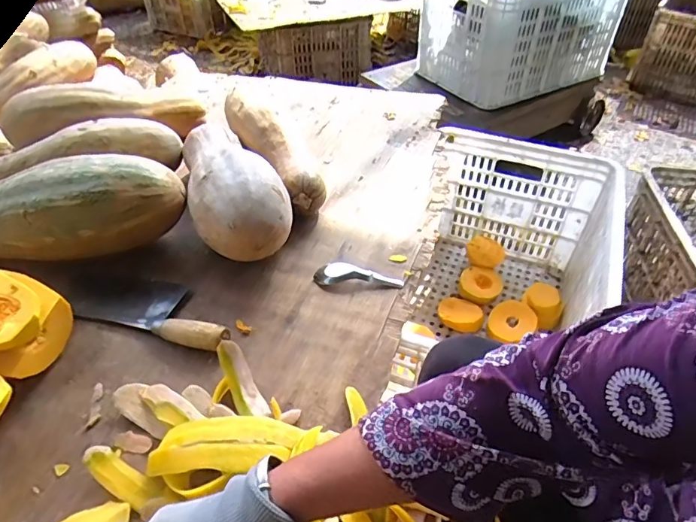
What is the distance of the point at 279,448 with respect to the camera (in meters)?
0.462

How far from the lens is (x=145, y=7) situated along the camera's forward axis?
235.8cm

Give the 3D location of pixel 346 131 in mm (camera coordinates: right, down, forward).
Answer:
(-2, -254, 941)

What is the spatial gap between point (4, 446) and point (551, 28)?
1.263 m

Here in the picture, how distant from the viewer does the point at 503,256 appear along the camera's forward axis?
3.392 feet

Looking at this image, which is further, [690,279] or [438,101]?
[438,101]

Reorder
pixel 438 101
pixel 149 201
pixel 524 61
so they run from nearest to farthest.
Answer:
pixel 149 201 → pixel 438 101 → pixel 524 61

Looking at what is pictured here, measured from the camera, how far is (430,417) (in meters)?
0.301

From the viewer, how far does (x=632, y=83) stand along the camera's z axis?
5.087 feet

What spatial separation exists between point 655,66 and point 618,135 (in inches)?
10.61

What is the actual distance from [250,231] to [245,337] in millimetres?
131

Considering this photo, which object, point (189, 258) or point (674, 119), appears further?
point (674, 119)

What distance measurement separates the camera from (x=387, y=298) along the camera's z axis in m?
0.630

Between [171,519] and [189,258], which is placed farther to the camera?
[189,258]

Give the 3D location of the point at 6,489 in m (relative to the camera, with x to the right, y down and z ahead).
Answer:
(-0.333, 0.223, 0.485)

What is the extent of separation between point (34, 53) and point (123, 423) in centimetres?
127.4

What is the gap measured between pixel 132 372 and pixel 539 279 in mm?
802

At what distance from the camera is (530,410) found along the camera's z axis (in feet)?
0.904

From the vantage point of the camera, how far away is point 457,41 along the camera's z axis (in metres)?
1.262

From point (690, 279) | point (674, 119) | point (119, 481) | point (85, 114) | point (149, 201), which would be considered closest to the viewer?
point (119, 481)

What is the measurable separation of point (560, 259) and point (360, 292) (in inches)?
22.10

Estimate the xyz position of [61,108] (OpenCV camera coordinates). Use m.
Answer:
(-0.477, -0.254, 0.826)

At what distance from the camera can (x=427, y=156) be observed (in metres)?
0.858
